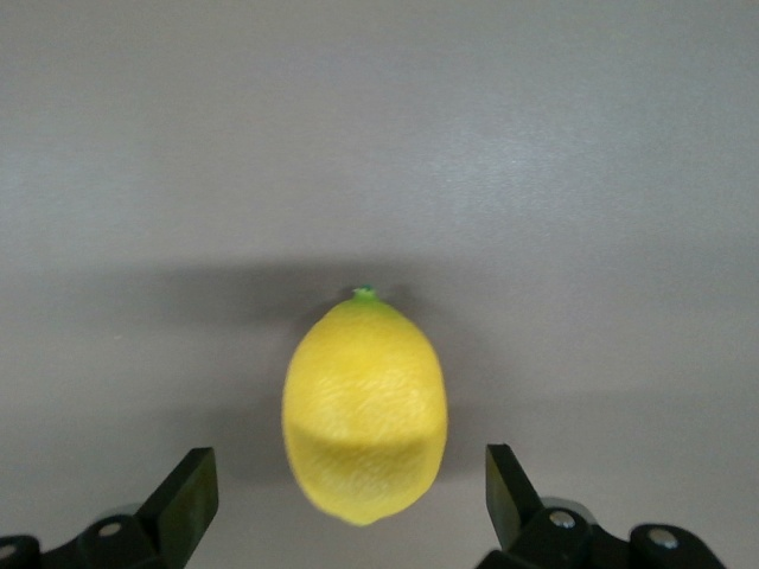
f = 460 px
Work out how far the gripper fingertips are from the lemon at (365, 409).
roughly 0.7 in
